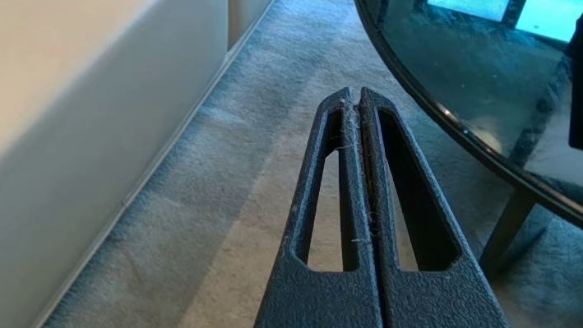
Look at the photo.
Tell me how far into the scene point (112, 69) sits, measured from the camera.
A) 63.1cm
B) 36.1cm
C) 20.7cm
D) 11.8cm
A
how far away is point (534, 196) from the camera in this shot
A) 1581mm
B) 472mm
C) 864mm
B
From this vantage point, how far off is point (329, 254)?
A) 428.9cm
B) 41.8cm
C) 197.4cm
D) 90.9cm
D
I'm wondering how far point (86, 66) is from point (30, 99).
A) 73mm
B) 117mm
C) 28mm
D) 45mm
A
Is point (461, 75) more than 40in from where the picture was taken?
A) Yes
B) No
B
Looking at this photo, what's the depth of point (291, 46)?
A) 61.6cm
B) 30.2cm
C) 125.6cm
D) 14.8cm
C
